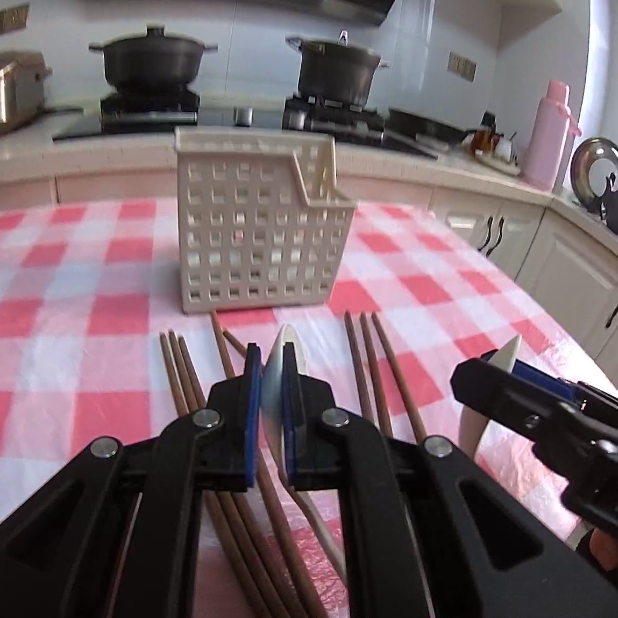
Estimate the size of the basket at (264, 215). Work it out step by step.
Physical size ≈ 16.1 cm
Edges: (264, 132), (270, 306)
Size in the image = √((270 − 264)² + (306 − 132)²) = 174 px
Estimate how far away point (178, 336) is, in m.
0.263
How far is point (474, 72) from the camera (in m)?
1.082
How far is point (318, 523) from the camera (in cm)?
14.7
